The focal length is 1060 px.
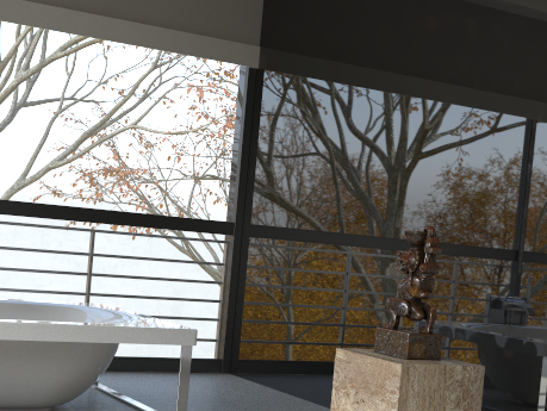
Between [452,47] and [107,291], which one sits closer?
[452,47]

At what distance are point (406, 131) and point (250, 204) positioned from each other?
1852 mm

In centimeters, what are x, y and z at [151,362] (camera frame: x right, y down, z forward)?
(-84, 108, 725)

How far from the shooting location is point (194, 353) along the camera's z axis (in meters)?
9.37

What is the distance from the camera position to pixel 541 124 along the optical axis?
496 centimetres

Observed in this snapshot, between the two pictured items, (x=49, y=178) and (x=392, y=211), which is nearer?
(x=392, y=211)

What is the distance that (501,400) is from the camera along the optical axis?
16.4 ft

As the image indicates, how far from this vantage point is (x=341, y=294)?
633 cm

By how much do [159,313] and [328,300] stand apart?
301cm

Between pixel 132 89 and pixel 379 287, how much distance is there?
48.4 feet

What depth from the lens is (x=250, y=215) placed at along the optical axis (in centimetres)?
746

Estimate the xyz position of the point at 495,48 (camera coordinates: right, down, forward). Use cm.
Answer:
(111, -78, 531)

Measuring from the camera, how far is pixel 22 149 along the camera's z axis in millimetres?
8525

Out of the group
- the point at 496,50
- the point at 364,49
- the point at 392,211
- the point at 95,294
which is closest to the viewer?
the point at 496,50

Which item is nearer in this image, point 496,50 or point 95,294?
point 496,50

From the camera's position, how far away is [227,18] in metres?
7.46

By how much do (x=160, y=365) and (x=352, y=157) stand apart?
2.08 meters

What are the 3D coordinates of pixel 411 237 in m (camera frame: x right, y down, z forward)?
(0.39, 0.09, 2.98)

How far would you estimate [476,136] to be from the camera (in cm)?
537

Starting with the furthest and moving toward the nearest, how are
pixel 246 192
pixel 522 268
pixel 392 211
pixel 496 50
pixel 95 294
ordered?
pixel 95 294 > pixel 246 192 > pixel 392 211 > pixel 496 50 > pixel 522 268

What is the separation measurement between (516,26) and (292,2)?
7.65 feet

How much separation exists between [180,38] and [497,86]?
271 cm

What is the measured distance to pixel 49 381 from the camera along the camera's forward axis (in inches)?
207
